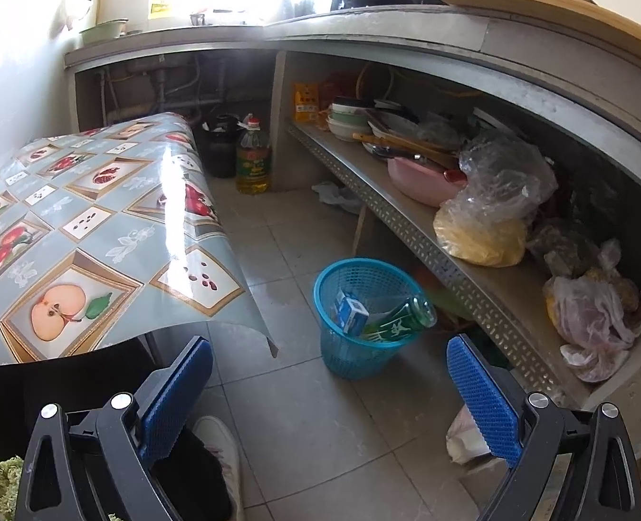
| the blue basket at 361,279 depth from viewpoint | 0.71 metres. |
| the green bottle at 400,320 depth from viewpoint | 0.52 metres. |
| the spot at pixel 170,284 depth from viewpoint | 0.21 metres. |
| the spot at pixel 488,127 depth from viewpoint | 0.64 metres. |
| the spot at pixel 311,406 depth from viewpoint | 0.61 metres. |
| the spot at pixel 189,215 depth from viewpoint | 0.30 metres. |
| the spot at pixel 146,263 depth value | 0.23 metres. |
